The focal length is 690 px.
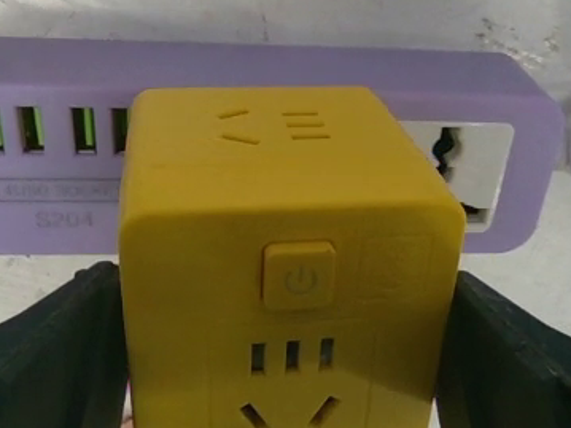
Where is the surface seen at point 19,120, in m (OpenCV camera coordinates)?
(-0.063, -0.022, 0.162)

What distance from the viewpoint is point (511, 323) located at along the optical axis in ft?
0.34

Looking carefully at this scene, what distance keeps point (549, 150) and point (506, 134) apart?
13mm

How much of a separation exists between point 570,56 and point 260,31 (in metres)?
0.09

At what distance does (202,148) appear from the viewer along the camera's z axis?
127 millimetres

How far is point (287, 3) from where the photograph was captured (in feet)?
0.60

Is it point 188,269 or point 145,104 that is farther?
point 145,104

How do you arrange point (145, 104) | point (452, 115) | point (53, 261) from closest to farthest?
1. point (145, 104)
2. point (452, 115)
3. point (53, 261)

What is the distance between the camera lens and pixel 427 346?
0.424 feet

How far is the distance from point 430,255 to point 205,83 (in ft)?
0.24

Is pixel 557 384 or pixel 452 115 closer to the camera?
pixel 557 384

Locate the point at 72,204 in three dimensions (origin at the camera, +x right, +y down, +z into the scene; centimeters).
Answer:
(-5.4, -0.3, 17.5)

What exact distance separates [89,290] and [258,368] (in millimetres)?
33

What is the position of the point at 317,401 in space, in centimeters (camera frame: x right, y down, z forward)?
(0.6, 3.5, 13.2)

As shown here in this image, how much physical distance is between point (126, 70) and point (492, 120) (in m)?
0.09

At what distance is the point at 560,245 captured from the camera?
23.7 centimetres

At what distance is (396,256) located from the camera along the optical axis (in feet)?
0.39

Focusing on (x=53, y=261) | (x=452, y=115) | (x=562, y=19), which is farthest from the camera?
(x=53, y=261)

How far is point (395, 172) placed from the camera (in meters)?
0.12

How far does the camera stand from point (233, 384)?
127 mm

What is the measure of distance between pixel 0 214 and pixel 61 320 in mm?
82

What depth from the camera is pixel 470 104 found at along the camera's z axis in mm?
172
